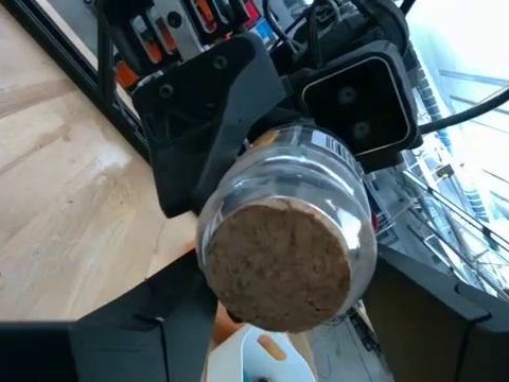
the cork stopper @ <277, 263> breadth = 0.031 m
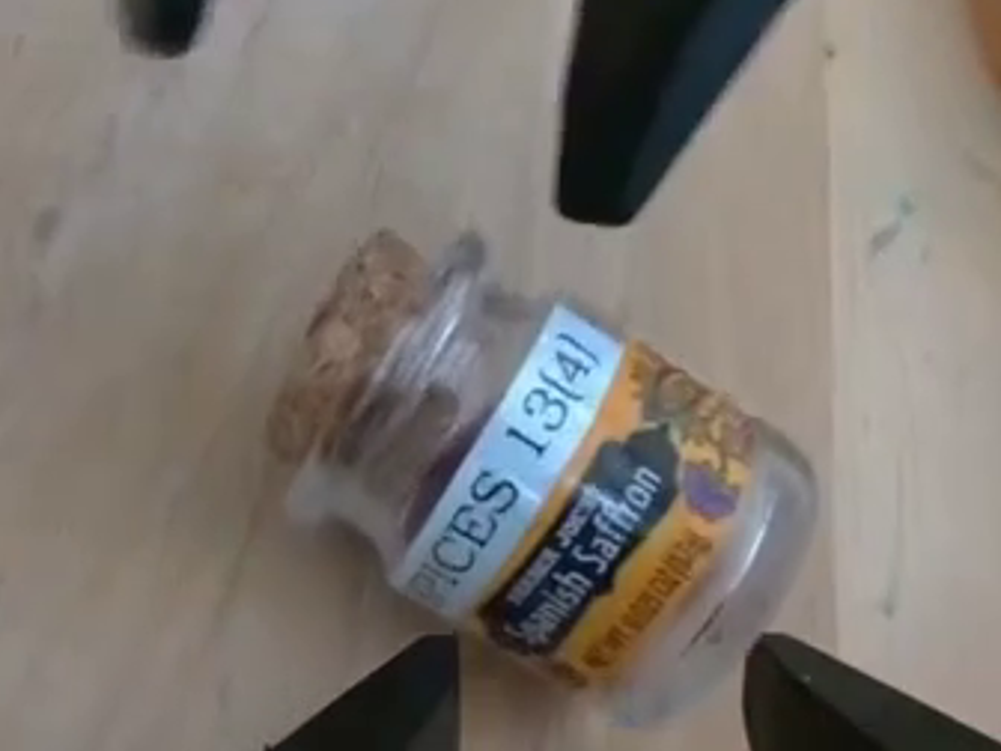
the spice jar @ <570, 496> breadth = 0.036 m
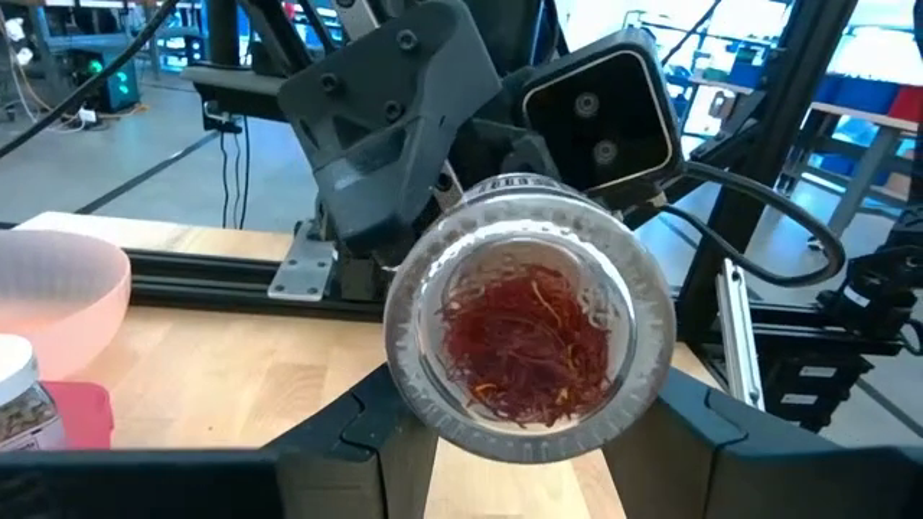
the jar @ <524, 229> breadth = 0.043 m
